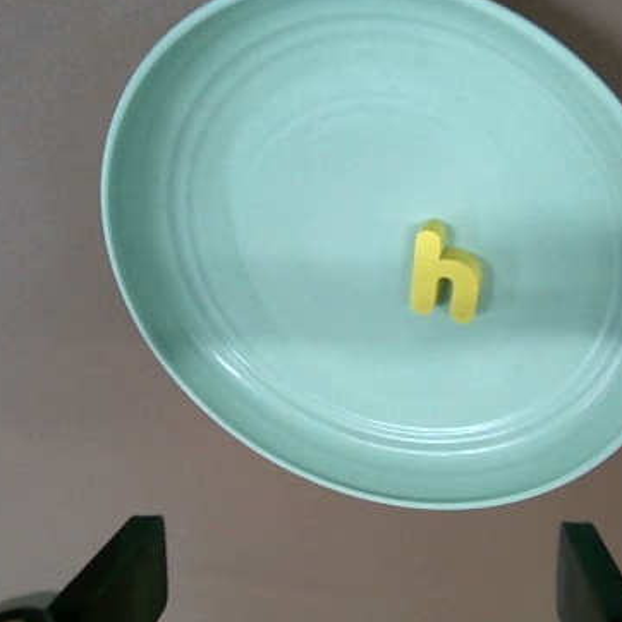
How should the TCP move vertically in its camera image, up or down, to point straight at the plate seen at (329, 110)? Looks like up.
Robot self-check: advance 3 centimeters in gripper direction; still short of the plate? Reply YES or NO. YES
is the plate left of the jaws
Reply YES or NO. YES
